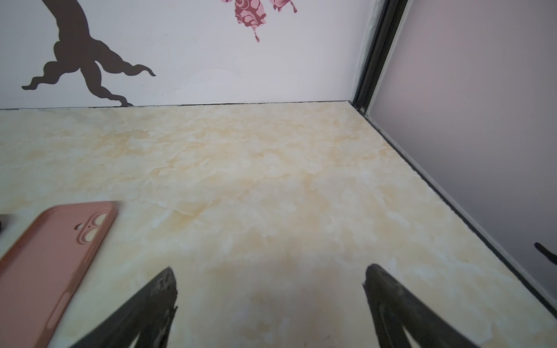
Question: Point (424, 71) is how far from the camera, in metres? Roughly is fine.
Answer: 0.34

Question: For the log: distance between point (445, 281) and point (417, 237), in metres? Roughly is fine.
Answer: 0.04

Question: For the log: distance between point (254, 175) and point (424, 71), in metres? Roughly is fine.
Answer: 0.35

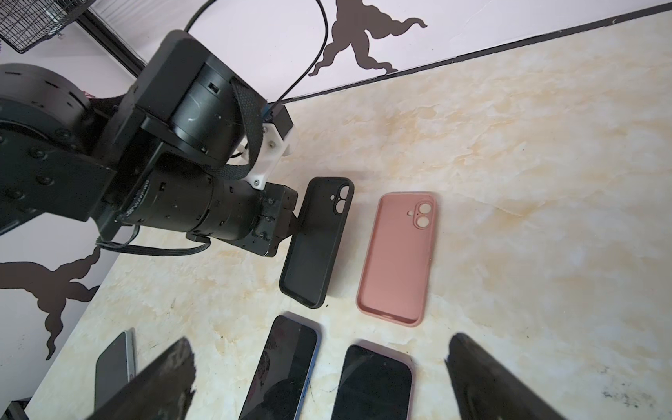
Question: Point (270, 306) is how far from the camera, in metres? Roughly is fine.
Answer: 0.37

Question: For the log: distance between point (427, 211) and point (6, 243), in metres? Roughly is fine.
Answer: 0.80

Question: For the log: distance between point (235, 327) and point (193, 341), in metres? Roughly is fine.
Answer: 0.08

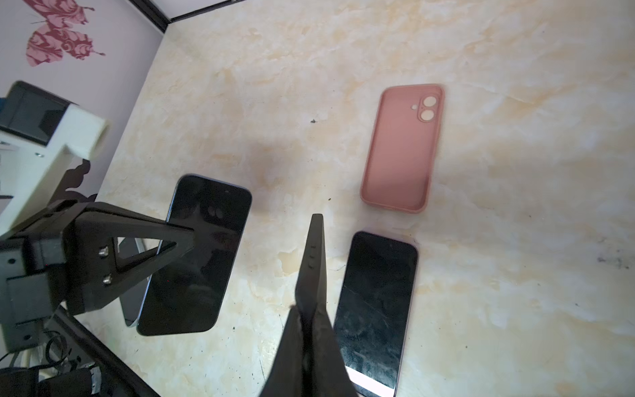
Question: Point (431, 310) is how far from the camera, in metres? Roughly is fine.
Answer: 0.23

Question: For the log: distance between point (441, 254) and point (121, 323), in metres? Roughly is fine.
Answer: 0.51

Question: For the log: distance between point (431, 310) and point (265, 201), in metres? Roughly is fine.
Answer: 0.24

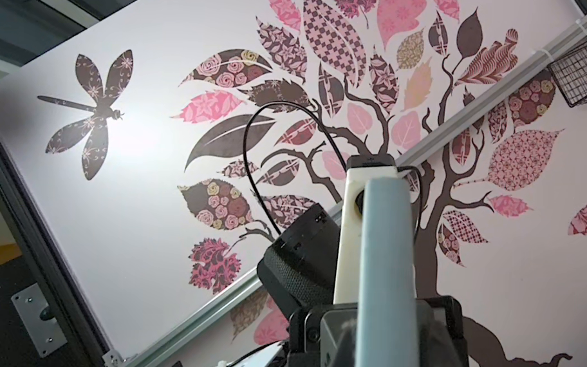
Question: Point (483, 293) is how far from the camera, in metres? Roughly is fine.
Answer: 0.75

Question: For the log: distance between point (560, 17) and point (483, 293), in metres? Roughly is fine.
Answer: 0.52

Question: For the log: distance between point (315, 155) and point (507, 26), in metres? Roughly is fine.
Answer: 0.44

